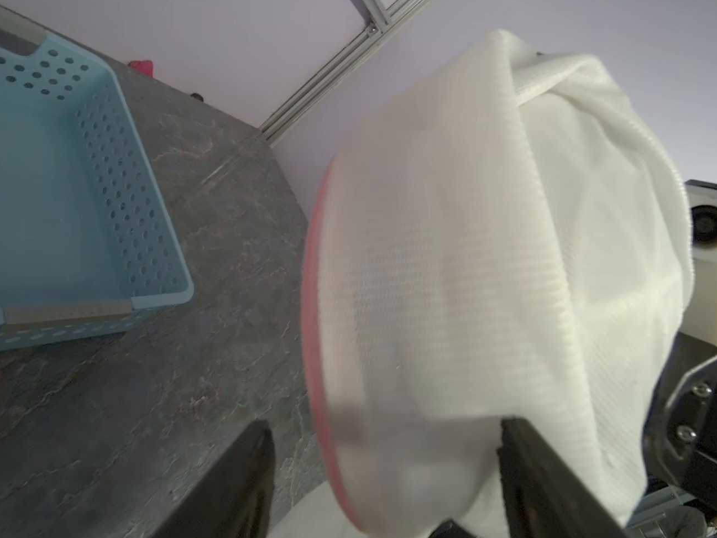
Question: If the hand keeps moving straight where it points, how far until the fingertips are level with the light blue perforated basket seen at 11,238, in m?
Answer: 0.224 m.

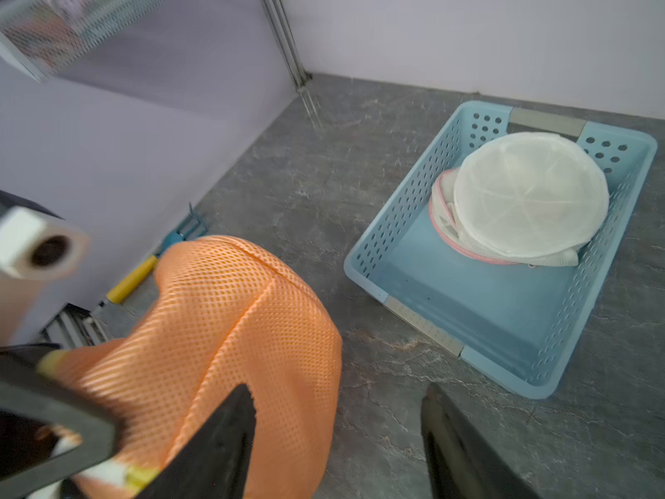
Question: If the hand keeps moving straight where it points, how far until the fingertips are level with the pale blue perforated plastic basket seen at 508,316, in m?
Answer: 0.189 m.

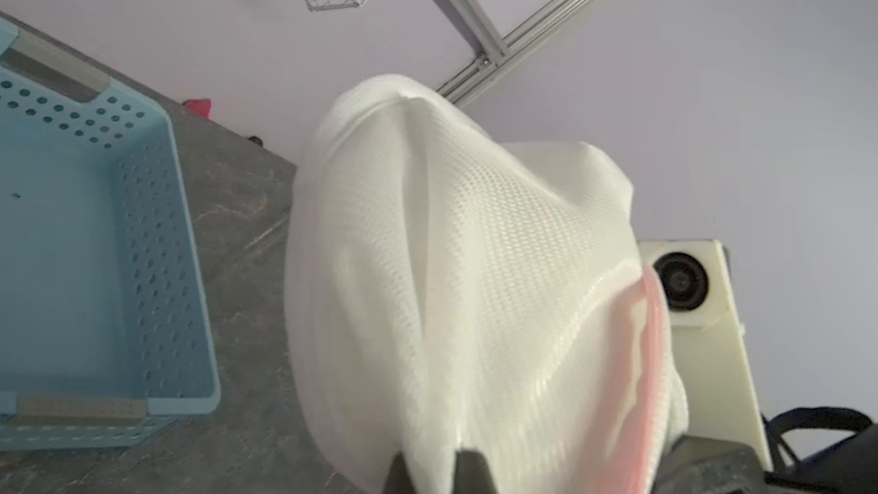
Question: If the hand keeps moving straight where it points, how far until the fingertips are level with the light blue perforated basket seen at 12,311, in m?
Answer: 0.255 m.

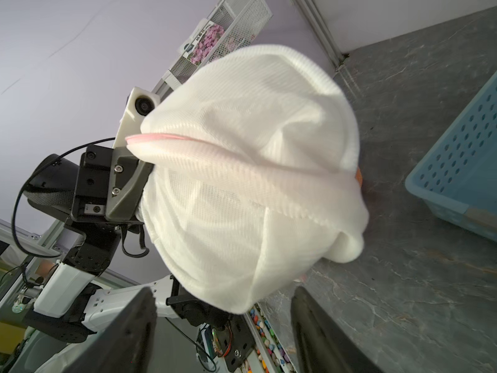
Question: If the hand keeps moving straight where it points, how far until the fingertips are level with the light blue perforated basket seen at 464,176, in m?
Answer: 0.200 m.

